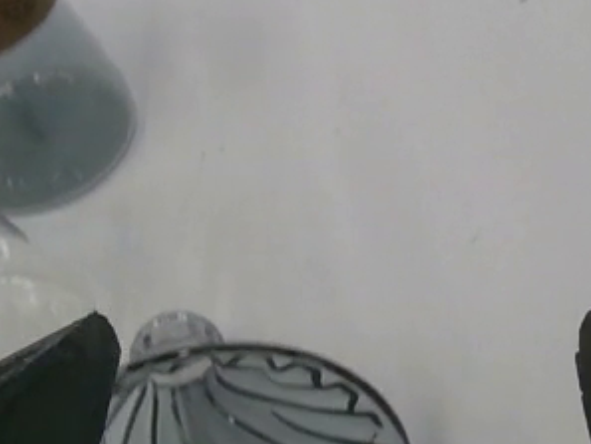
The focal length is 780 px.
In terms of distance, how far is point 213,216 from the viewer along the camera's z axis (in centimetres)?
32.5

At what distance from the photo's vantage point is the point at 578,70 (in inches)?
13.82

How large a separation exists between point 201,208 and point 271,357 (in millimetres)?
79

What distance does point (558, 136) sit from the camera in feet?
1.078

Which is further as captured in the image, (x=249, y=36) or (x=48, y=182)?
(x=249, y=36)

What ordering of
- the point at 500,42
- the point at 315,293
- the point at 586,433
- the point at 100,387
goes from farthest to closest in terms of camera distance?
the point at 500,42, the point at 315,293, the point at 586,433, the point at 100,387

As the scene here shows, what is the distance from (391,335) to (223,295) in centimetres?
6.6

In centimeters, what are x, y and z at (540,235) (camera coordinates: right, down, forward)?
(9.6, 0.5, 29.9)

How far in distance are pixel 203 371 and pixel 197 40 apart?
18.2cm

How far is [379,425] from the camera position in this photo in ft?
0.858

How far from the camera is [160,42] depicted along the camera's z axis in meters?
0.396

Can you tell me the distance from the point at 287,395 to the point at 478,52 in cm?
19.1

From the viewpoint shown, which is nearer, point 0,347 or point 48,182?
point 0,347

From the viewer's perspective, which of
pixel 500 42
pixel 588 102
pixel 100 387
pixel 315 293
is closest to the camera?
pixel 100 387

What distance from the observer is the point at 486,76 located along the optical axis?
1.165 ft

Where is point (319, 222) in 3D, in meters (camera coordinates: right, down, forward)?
(0.010, 0.000, 0.317)

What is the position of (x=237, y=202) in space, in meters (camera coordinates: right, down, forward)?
(-0.023, -0.008, 0.328)

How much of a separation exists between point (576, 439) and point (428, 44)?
0.202m

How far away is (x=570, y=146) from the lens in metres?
0.325

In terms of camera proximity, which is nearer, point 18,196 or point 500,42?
point 18,196

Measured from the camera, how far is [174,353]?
28.8cm

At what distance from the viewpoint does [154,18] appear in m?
0.407

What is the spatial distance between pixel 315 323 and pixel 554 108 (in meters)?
0.148
